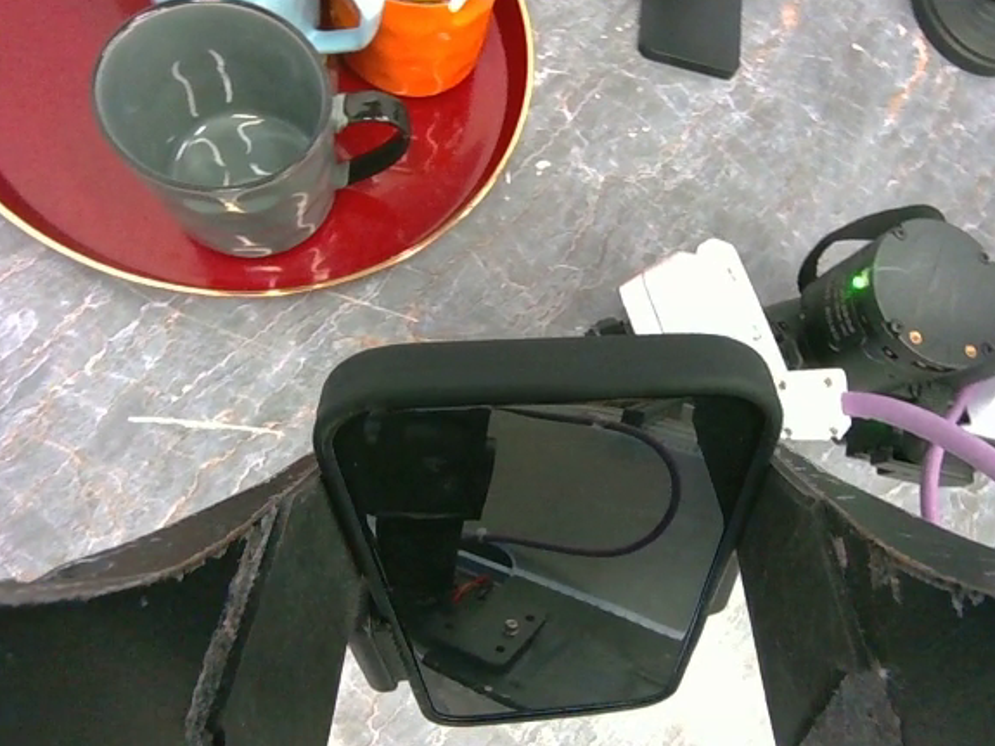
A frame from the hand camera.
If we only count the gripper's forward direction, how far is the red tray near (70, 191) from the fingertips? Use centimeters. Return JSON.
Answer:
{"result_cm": 19.3}
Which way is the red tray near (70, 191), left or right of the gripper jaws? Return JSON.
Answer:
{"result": "left"}
